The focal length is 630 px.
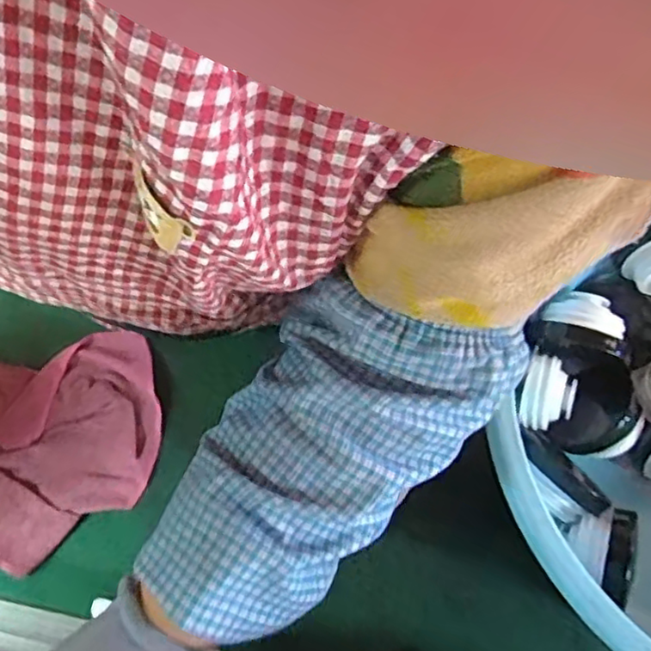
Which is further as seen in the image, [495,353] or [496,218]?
[495,353]

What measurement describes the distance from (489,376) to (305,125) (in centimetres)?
15.6

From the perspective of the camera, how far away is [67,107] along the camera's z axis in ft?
0.728

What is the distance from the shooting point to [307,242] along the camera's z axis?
0.287 meters

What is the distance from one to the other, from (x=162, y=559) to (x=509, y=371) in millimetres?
205

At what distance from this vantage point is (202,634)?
324 millimetres

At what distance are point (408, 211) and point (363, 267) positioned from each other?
0.052 meters

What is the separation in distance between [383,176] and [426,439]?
14.8 centimetres

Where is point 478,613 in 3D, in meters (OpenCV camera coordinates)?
(0.135, 0.264, 0.620)

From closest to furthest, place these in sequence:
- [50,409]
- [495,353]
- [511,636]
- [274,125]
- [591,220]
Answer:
[274,125], [591,220], [495,353], [50,409], [511,636]

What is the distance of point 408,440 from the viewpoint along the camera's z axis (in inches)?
13.25

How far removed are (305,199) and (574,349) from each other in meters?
0.359

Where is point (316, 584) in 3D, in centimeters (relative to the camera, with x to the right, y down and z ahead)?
(-0.8, 14.3, 35.9)

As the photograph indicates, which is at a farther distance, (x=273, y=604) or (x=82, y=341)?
(x=82, y=341)

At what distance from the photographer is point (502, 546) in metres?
0.627

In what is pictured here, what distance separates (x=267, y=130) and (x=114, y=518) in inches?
15.50

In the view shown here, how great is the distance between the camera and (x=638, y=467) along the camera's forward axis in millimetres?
548

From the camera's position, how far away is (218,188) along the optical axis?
21.5 cm

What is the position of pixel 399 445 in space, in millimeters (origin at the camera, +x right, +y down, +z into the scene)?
(35, 61, 337)

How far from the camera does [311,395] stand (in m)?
0.328

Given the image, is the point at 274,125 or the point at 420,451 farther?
the point at 420,451

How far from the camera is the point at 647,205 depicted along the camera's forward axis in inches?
10.96

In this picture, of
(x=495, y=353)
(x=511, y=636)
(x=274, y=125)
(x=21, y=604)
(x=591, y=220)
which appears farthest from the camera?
(x=511, y=636)
